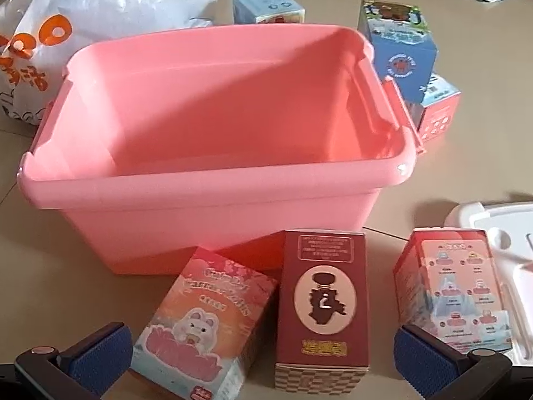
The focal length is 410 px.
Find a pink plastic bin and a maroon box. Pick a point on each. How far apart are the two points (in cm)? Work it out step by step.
Pink plastic bin: at (216, 138), depth ≈ 43.5 cm
Maroon box: at (323, 293), depth ≈ 28.4 cm
Gap across the image ≈ 17.1 cm
Depth gap = 43.5 - 28.4 = 15.1 cm
Total distance = √(gap across the image² + depth gap²) = √(17.1² + 15.1²) = 22.8 cm
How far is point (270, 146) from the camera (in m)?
0.44
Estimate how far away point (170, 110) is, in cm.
40.6
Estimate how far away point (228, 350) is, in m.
0.28
